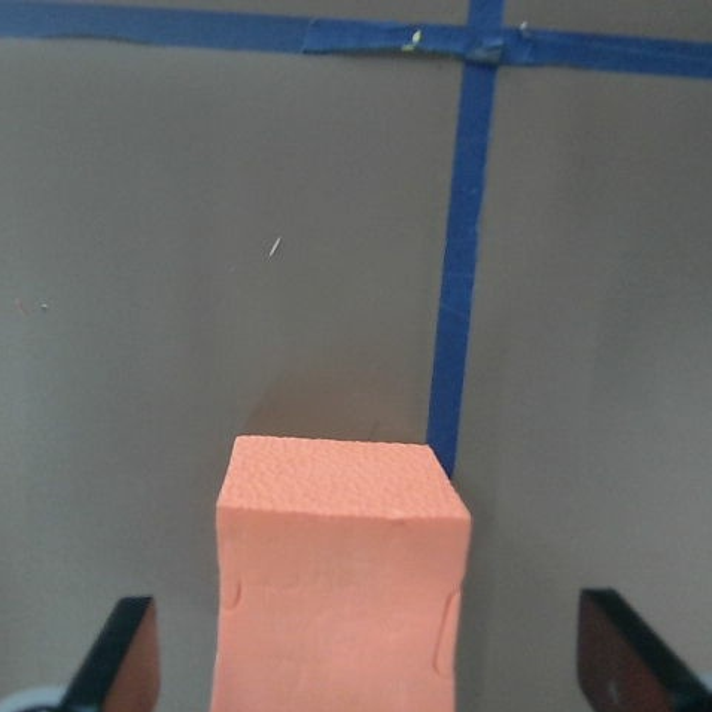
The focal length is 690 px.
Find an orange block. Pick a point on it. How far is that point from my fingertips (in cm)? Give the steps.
Where the fingertips would meet: at (362, 608), depth ~ 16.0 cm
Orange block: at (346, 535), depth ~ 15.6 cm
Ahead = object depth - fingertip depth = 15.6 - 16.0 = -0.4 cm
Right of the fingertips ~ -0.4 cm
Down from the fingertips ~ -1.8 cm
Distance = sqrt(ahead**2 + right**2 + down**2) = sqrt((-0.4)**2 + (-0.4)**2 + (-1.8)**2) = 1.9 cm
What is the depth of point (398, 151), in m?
0.20
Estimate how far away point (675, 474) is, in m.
0.22
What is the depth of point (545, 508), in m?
0.22
